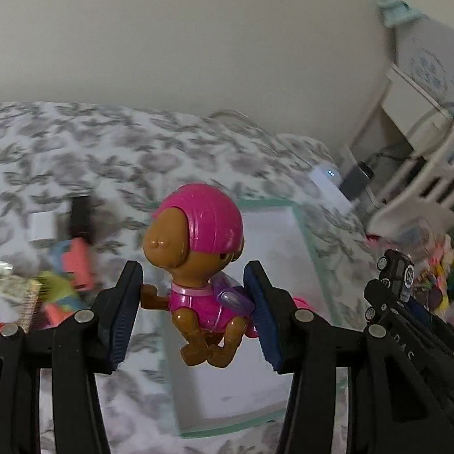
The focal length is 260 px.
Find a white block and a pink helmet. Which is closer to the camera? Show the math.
White block: pixel (43, 226), depth ≈ 28.3 cm
Pink helmet: pixel (214, 221), depth ≈ 9.1 cm
Comparison: 9.1 < 28.3
Closer: pink helmet
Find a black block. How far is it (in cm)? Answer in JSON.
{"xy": [81, 215], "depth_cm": 29.0}
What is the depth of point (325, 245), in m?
0.380
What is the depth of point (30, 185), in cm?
34.2
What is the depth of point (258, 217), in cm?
38.6
